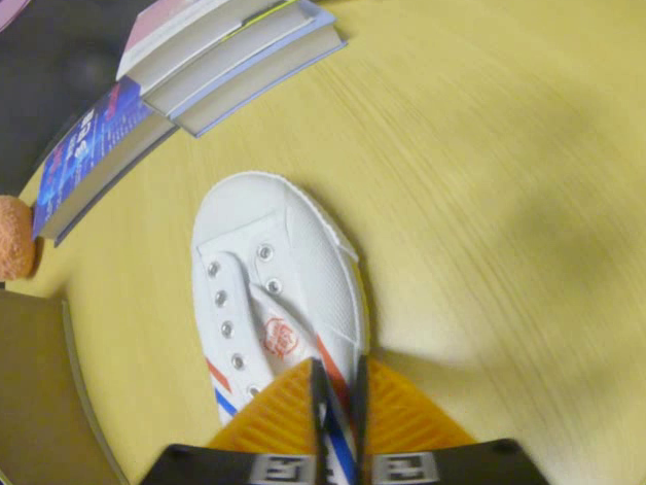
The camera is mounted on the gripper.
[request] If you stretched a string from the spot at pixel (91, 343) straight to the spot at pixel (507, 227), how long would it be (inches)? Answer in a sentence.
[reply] The 3D distance between the spot at pixel (91, 343) and the spot at pixel (507, 227) comes to 14.6in.
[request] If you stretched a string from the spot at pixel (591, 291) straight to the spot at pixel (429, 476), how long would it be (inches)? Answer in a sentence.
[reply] The 3D distance between the spot at pixel (591, 291) and the spot at pixel (429, 476) comes to 5.4in.
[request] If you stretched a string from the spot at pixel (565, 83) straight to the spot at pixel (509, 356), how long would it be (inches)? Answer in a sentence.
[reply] The 3D distance between the spot at pixel (565, 83) and the spot at pixel (509, 356) comes to 8.1in.
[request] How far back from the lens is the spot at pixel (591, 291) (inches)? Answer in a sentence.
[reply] The spot at pixel (591, 291) sits 5.1in from the camera.
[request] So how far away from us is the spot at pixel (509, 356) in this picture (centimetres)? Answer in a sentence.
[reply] From the lens, the spot at pixel (509, 356) is about 14.0cm away.
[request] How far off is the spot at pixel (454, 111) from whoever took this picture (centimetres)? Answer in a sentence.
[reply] The spot at pixel (454, 111) sits 19.1cm from the camera.
